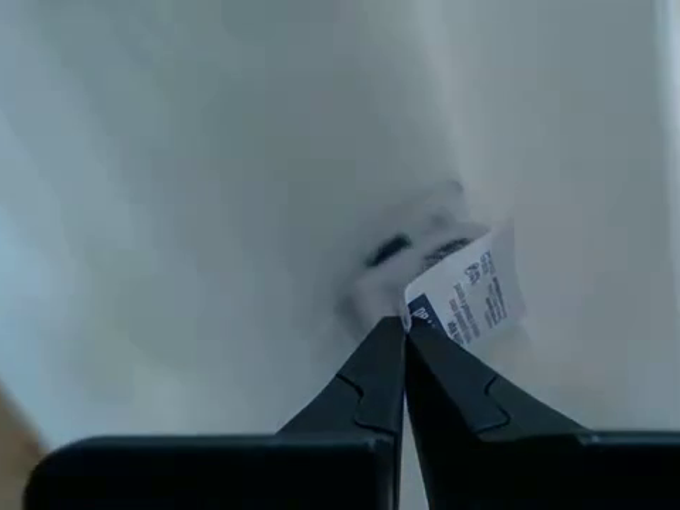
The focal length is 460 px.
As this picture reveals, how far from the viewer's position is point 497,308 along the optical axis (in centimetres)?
17.8

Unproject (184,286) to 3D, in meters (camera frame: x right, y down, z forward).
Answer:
(-0.051, 0.010, 0.154)

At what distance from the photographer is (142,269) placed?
0.494 ft

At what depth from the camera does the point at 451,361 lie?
8.0cm

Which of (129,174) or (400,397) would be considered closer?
(400,397)

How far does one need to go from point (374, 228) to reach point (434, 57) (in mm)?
60

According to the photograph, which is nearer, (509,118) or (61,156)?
(61,156)

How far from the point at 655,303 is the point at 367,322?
0.134 m

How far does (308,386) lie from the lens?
0.174 meters

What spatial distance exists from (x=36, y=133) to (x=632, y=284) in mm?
225

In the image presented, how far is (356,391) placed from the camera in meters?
0.070

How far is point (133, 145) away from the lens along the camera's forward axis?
14.0 cm

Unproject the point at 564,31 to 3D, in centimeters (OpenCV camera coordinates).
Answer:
(7.8, -7.7, 15.6)

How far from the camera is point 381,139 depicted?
0.506 ft

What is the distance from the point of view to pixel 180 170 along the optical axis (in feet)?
0.472

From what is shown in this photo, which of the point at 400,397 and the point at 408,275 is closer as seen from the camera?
the point at 400,397

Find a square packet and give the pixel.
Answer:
(465, 301)

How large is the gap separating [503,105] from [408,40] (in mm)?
41
